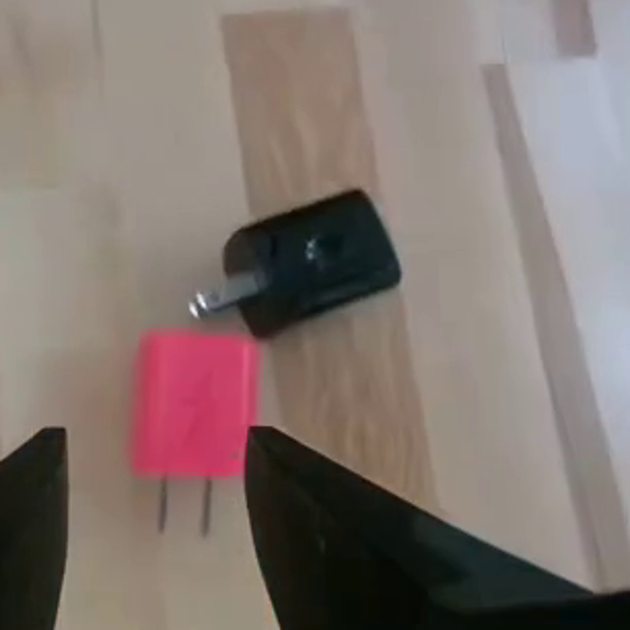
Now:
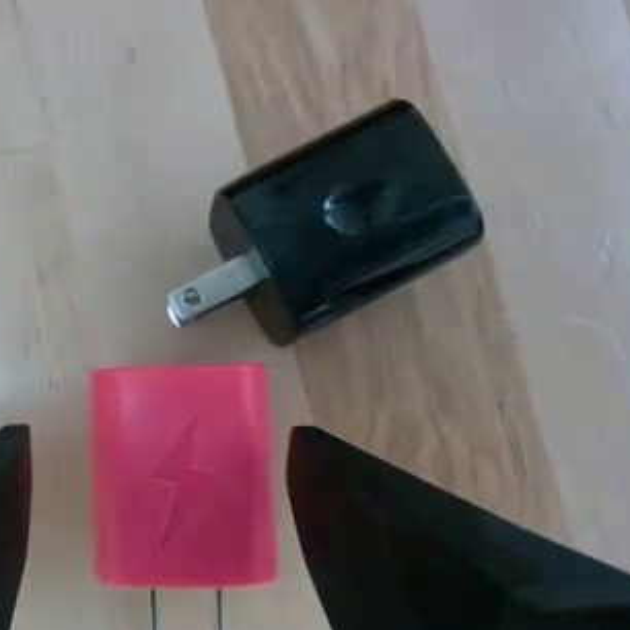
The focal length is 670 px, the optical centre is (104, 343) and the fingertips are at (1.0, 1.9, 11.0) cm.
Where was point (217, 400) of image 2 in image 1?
[226, 364]
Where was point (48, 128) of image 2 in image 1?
[114, 168]
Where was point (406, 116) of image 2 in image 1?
[360, 199]
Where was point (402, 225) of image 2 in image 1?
[351, 269]
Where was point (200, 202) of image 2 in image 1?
[218, 235]
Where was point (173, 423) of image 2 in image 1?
[195, 374]
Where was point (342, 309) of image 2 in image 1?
[303, 320]
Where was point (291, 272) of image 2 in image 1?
[280, 287]
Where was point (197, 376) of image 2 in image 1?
[214, 346]
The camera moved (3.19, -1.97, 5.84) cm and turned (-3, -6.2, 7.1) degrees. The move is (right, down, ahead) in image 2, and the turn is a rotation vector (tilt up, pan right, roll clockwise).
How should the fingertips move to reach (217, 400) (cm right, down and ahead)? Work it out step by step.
In image 1: (226, 364)
Lens distortion: small
With the camera's turn undone = (226, 364) rotated by (3, 6.2, -7.1) degrees = (302, 309)
Parallax in y = 309 - 400 = -91 px
Pixels from centre = 309 - 343 = -34 px
Depth = (focal length * move down - pixels from centre * move ahead) / parallax = (670 * (-1.97) - (-34) * 5.84) / (-91) = (-1319.9 - (-198.56)) / (-91) = -1121.34 / (-91) = 12.3 cm
Right of the camera = (x - centre x) * depth / focal length = (217 - 104) * 12.3 / 670 = 2.1 cm
Down from the camera = (y - centre y) * depth / focal length = (400 - 343) * 12.3 / 670 = 1.0 cm
From the fingertips = (right, down, depth) - fingertips = (2.1, 1.0, 12.3) - (1.0, 1.9, 11.0) = (1.1, -0.9, 1.3) cm
Is that point where the fingertips would close? no
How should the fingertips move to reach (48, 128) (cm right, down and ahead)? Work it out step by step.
In image 1: (114, 168)
Lens distortion: small
With the camera's turn undone = (114, 168) rotated by (3, 6.2, -7.1) degrees = (163, 124)
Parallax in x = 163 - 48 = 115 px
Pixels from centre = 163 - 104 = 59 px
Depth = (focal length * move right - pixels from centre * move ahead) / parallax = (670 * 3.19 - 59 * 5.84) / 115 = (2137.3 - 344.56) / 115 = 1792.74 / 115 = 15.6 cm
Right of the camera = (x - centre x) * depth / focal length = (48 - 104) * 15.6 / 670 = -1.3 cm
Down from the camera = (y - centre y) * depth / focal length = (128 - 343) * 15.6 / 670 = -5.0 cm
From the fingertips = (right, down, depth) - fingertips = (-1.3, -5.0, 15.6) - (1.0, 1.9, 11.0) = (-2.3, -6.9, 4.6) cm
Is that point where the fingertips would close? no
